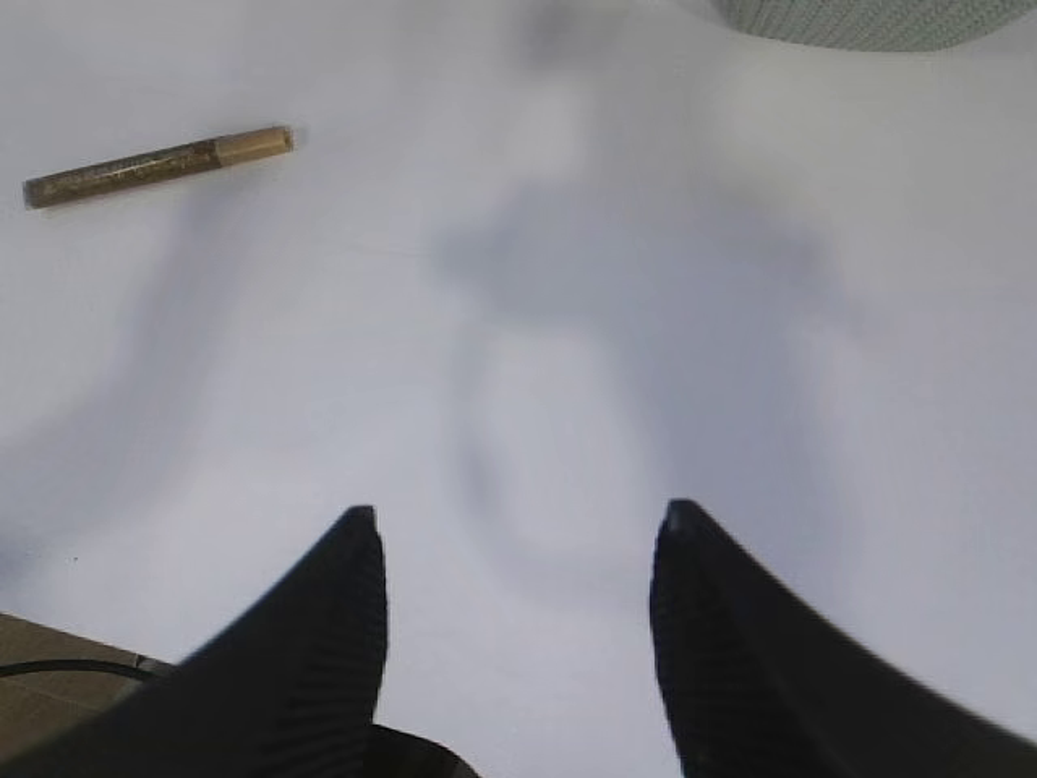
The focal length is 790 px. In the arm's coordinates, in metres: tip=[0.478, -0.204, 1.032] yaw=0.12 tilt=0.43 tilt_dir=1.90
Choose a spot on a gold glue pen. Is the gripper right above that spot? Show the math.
Gold glue pen: pixel (159, 167)
Where the gripper would land: (554, 408)
Error right in the image ≈ -0.183 m
Error up in the image ≈ 0.113 m
Image right, in the arm's axes = (cos(yaw), sin(yaw)) = (cos(0.12), sin(0.12)) = (0.993, 0.120)
Image up, in the arm's axes = (-sin(yaw), cos(yaw)) = (-0.120, 0.993)
Move = error right × image right + error up × image up = -0.183 × (0.993, 0.120) + 0.113 × (-0.120, 0.993) = (-0.195, 0.090) m
Target = tip + move = (0.478, -0.204) + (-0.195, 0.090) = (0.283, -0.114) m
Distance to move = √((-0.195)² + 0.090²) = 0.215 m
Lined up (within 0.02 m)? 0.215 ≥ 0.02, so no
